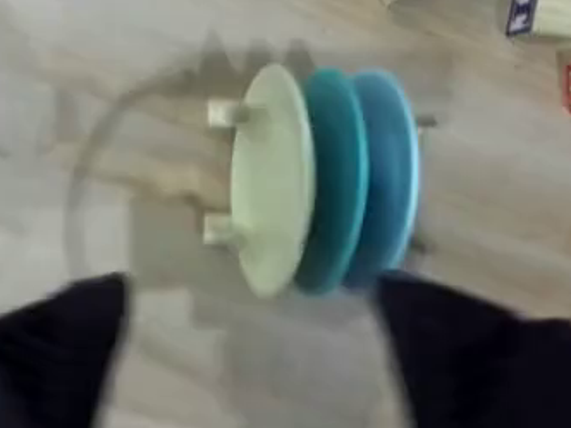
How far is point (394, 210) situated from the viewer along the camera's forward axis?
0.286m

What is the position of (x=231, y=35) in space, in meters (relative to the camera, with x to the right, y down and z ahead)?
(-0.032, -0.103, 0.365)

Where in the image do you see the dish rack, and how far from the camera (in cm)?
[236,165], 36.6 cm

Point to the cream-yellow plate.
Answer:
(274, 179)

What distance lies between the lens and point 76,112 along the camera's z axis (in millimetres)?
355

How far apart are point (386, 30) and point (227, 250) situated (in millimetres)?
161

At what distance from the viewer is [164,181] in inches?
14.52

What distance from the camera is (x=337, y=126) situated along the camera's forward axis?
11.50 inches

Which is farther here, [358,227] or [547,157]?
[547,157]

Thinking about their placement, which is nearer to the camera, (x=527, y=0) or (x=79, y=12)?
(x=79, y=12)

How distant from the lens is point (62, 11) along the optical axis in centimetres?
34.6

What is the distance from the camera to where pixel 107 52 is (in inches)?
13.91

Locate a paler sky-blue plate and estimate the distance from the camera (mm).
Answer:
[391,174], 287 mm

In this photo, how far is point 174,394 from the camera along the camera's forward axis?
1.272 ft

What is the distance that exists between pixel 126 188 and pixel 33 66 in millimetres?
84

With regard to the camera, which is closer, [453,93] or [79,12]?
[79,12]

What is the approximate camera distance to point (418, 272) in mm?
406

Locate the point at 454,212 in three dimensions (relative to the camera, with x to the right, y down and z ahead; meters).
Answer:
(0.106, -0.001, 0.405)

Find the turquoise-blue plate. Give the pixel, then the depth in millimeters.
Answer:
(336, 183), 292 millimeters

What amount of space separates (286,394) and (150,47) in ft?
0.752

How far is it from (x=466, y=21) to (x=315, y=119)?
0.468 ft
